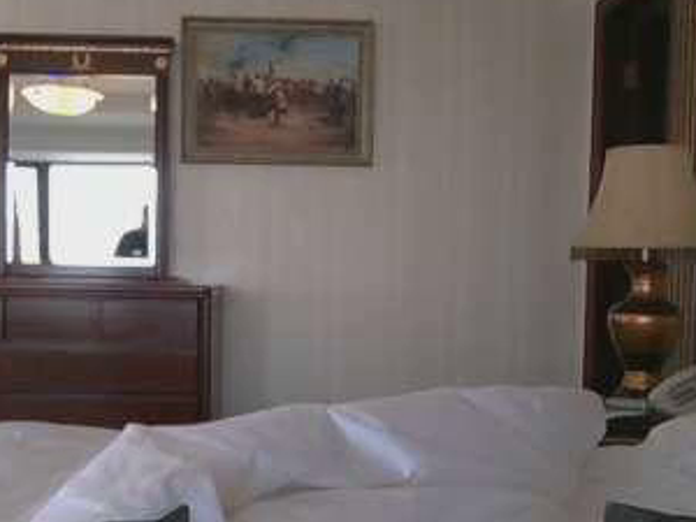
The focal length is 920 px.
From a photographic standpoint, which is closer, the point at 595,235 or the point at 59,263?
the point at 595,235

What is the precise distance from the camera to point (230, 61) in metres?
3.838

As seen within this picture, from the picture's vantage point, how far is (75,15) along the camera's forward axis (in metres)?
3.817

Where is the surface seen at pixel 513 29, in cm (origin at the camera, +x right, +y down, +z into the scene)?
(70.0, -97.3, 390.9)

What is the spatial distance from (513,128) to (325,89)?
2.656ft

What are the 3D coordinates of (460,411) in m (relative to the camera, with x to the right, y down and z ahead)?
(0.127, 0.171, 1.026)

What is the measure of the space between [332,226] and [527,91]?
3.288 ft

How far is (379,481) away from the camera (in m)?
0.816

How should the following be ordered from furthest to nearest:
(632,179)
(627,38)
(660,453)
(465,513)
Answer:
(627,38), (632,179), (660,453), (465,513)

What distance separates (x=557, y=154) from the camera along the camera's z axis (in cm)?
391.6

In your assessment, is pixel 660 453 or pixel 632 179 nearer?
pixel 660 453

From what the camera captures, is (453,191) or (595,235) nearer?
(595,235)

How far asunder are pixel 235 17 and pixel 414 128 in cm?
87.0

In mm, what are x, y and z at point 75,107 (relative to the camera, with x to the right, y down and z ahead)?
(-1112, -623, 3777)

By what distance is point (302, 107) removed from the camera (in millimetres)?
3856

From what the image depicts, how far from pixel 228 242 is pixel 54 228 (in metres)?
0.714

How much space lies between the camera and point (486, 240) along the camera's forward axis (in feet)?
12.795

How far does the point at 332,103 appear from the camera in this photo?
3.863m

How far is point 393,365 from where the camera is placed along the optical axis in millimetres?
3879

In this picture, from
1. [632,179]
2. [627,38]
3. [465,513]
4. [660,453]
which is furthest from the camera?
[627,38]

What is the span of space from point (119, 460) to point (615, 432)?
1.759 m

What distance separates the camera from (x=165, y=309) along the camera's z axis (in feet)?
11.031

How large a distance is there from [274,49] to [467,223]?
1082 mm
